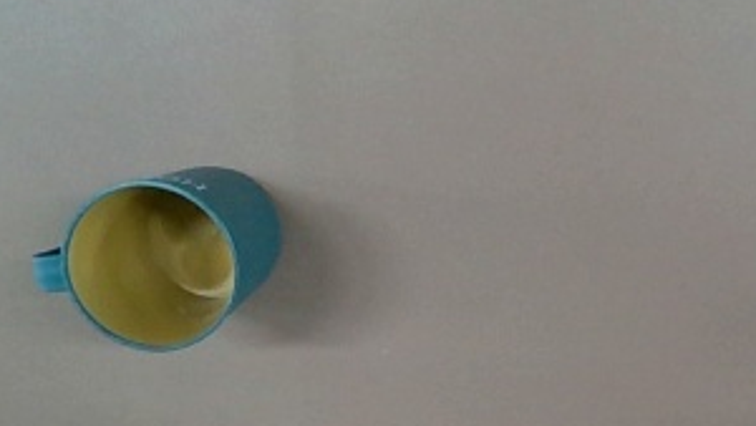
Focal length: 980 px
How far should the jaws open to grab the cup at (160, 255)?

About 112 mm.

Give the depth of the cup at (160, 255) relative to the camera.

About 544 mm.

